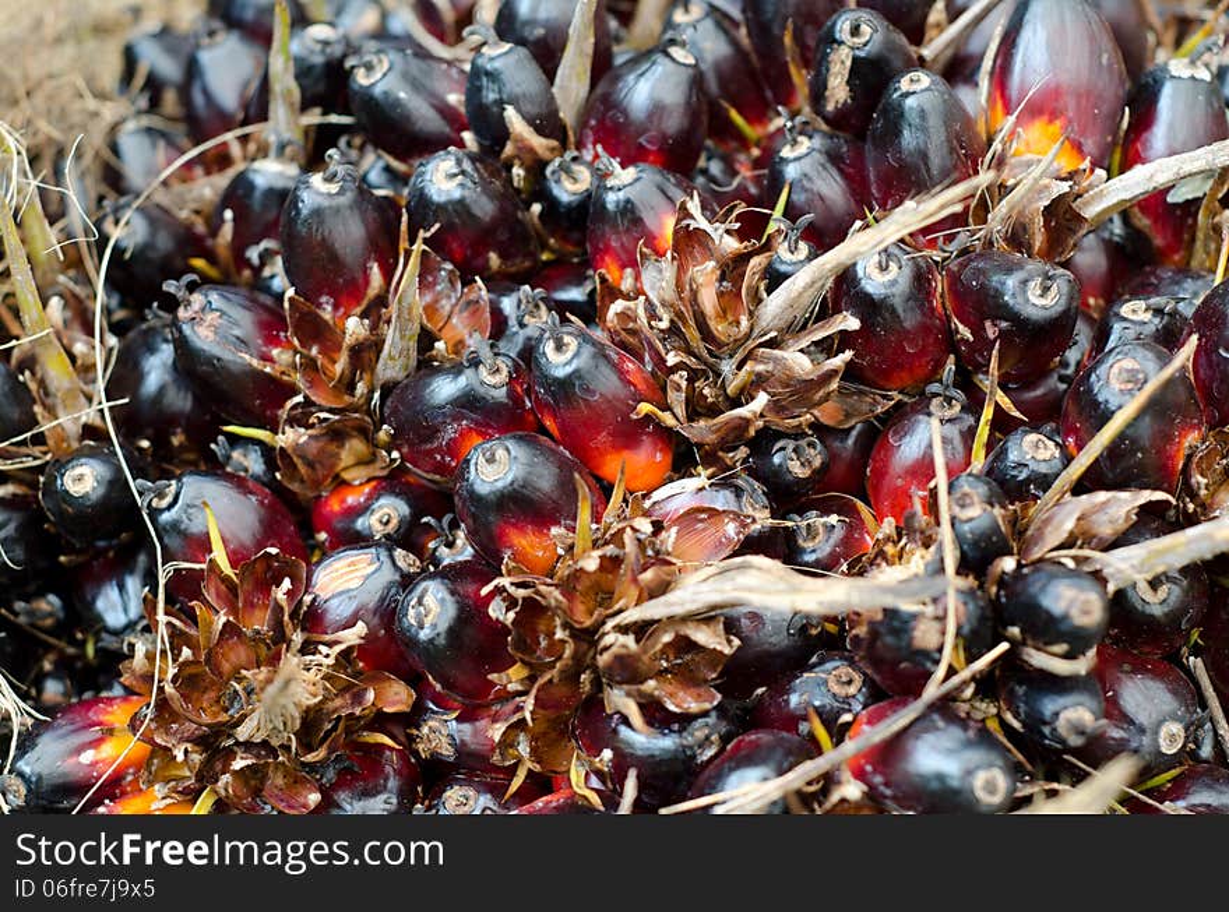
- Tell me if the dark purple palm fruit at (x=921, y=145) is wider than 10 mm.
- Yes
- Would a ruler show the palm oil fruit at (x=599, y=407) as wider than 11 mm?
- Yes
